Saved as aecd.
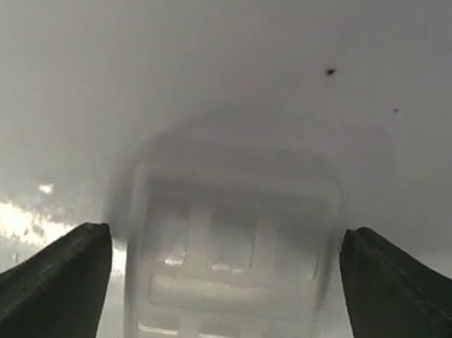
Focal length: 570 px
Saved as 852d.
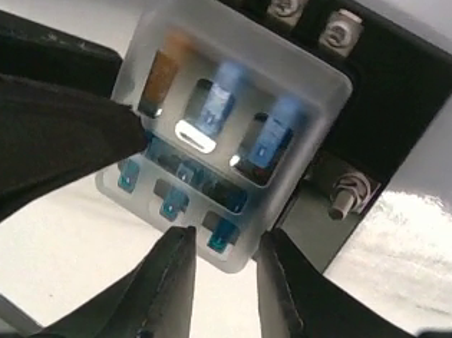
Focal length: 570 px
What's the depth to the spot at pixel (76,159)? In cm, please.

about 12.8 cm

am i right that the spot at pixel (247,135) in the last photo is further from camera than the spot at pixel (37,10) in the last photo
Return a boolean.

false

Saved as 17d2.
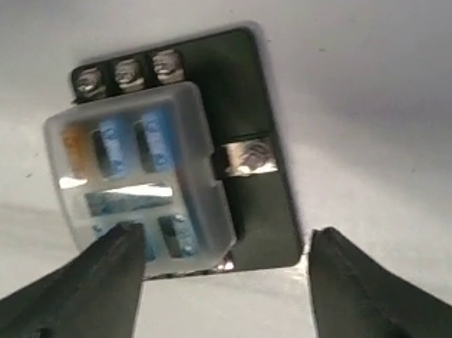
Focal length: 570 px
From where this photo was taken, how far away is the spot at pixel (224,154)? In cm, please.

about 19.4 cm

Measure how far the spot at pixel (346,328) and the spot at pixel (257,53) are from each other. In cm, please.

about 10.9 cm

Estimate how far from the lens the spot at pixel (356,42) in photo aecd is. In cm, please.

about 13.5 cm

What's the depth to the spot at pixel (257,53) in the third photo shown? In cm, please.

about 18.5 cm

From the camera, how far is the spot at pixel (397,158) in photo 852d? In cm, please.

about 14.7 cm

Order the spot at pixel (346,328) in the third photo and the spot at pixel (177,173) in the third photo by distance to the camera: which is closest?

the spot at pixel (346,328) in the third photo

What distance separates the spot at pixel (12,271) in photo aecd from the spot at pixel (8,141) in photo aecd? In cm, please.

about 5.4 cm

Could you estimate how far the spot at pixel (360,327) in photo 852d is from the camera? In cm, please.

about 8.0 cm

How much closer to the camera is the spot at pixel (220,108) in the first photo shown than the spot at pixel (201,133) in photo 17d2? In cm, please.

4.0 cm

